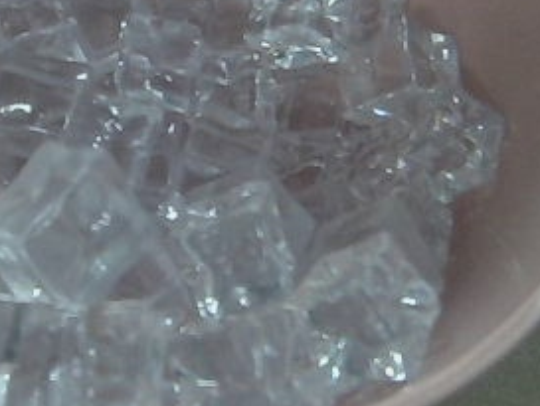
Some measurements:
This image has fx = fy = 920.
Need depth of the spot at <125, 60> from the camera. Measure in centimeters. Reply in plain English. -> Measured from the camera, the spot at <125, 60> is 20.1 cm away.
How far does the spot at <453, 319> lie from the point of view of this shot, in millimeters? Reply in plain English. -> The z-distance from the camera to the spot at <453, 319> is 171 mm.
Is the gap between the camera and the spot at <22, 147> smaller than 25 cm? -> Yes.
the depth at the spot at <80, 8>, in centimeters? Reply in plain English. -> From the viewpoint of this photo, the spot at <80, 8> is 20.5 cm away.
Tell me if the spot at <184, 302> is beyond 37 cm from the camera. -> No.
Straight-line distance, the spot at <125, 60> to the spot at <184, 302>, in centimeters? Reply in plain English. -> In the real scene, the spot at <125, 60> and the spot at <184, 302> are separated by 6.4 cm, point to point.
